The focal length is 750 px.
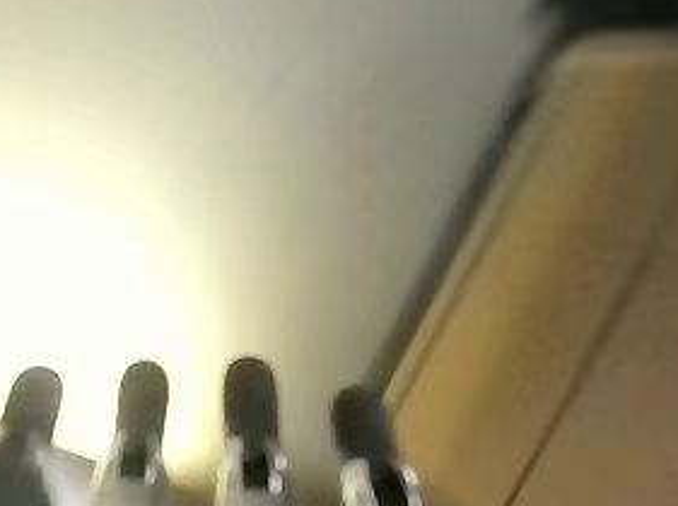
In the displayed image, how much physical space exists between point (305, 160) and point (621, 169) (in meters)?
0.24

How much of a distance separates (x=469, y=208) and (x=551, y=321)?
134mm

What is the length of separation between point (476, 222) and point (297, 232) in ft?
0.54

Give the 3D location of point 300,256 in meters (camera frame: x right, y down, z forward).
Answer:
(-0.035, 0.002, 0.670)

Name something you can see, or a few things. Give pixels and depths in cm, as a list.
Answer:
- wooden cabinet [662, 357]: 59.5 cm

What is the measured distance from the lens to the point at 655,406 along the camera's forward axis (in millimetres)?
585

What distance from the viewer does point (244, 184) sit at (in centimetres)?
63.1

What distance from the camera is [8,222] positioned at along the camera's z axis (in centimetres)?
52.7

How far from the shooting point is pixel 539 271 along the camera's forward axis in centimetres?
67.8

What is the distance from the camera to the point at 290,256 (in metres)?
0.67

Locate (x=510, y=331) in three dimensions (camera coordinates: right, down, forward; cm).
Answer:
(13.1, 6.4, 67.2)

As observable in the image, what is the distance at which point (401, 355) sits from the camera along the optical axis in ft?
2.40

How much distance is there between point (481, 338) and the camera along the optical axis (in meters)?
0.69

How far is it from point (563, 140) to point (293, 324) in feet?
0.88

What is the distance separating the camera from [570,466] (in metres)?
0.60
